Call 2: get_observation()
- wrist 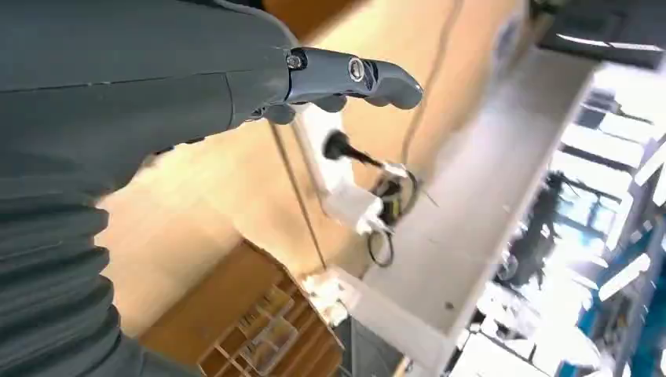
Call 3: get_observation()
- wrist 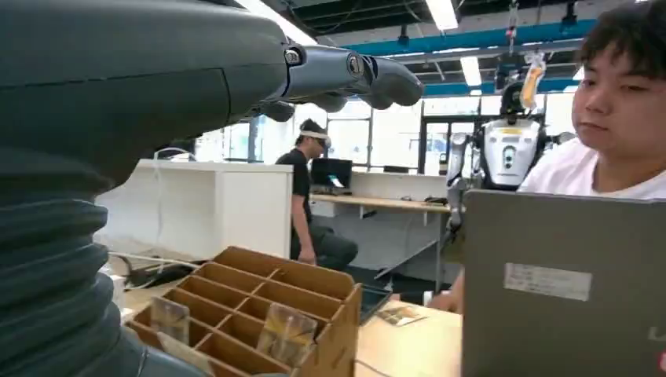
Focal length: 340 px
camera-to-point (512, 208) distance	310 mm
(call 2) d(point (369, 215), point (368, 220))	10 mm
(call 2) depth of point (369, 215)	460 mm
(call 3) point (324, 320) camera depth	310 mm
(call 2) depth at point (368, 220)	467 mm
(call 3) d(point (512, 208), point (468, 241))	51 mm
